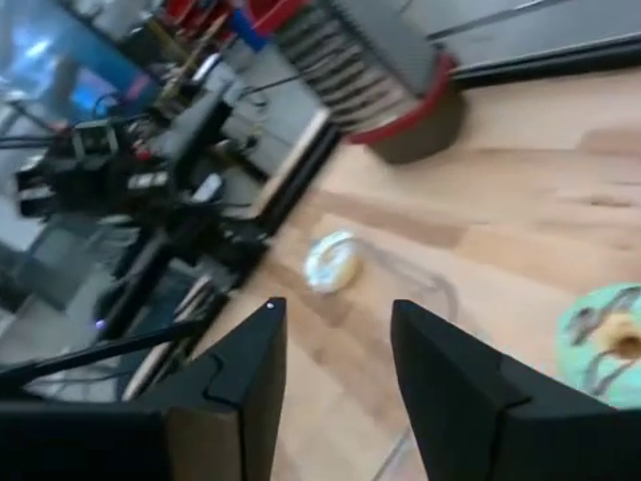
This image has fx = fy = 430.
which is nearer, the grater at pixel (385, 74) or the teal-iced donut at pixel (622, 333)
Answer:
The teal-iced donut
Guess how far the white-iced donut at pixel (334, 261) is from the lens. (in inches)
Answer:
Roughly 21.1 in
